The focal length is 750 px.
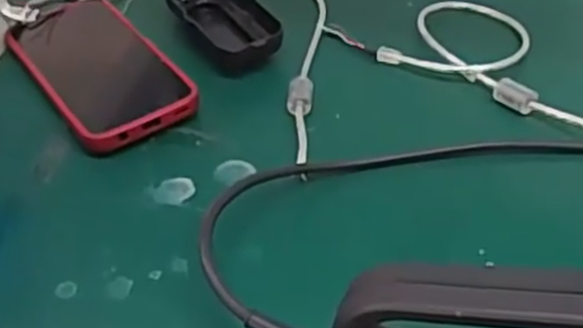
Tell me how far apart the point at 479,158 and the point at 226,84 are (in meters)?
0.18

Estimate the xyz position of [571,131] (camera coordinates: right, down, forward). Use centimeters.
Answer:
(17.3, -2.0, 46.7)

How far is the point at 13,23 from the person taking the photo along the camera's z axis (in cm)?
55.4

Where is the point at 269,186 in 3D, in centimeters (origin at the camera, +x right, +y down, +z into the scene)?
(-1.3, 1.3, 44.5)

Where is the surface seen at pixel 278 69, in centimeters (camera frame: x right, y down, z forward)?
(-0.9, -6.7, 53.1)

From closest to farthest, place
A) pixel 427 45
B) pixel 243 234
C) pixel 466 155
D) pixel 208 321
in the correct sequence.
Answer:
pixel 208 321, pixel 243 234, pixel 466 155, pixel 427 45

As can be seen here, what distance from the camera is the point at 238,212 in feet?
1.42

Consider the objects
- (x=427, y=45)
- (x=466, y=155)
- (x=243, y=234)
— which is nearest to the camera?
(x=243, y=234)

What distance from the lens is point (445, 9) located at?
56.6 centimetres

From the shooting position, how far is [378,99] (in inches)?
19.95

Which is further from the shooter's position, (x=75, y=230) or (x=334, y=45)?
(x=334, y=45)

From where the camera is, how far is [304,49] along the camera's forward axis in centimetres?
54.0

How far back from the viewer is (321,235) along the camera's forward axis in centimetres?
43.7

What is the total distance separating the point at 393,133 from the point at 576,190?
0.382ft

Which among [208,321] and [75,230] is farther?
[75,230]

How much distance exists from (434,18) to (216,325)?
0.959 feet

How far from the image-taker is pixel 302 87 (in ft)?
1.64

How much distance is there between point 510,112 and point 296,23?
17.0 cm

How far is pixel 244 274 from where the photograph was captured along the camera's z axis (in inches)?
16.17

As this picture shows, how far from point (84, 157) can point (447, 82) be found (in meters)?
0.25

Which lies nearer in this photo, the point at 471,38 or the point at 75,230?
the point at 75,230

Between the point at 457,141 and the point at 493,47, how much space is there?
0.293 ft

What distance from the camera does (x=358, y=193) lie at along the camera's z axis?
1.488 feet
